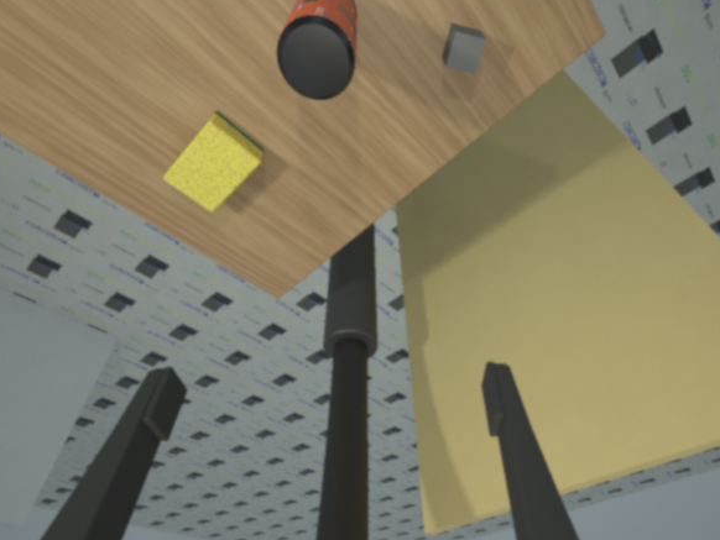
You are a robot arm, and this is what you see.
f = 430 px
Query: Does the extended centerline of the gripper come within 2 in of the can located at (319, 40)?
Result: Yes
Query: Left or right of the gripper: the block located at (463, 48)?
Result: Right, judging by the image.
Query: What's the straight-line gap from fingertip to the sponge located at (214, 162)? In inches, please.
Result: 15.9 in.
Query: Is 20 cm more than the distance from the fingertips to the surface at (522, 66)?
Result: No
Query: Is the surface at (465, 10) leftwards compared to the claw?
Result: No
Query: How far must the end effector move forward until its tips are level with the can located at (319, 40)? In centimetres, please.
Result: Around 24.9 cm to go.
